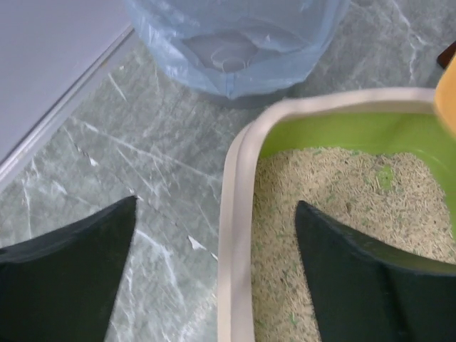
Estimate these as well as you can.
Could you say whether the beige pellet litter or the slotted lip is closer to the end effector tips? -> Looks like the slotted lip.
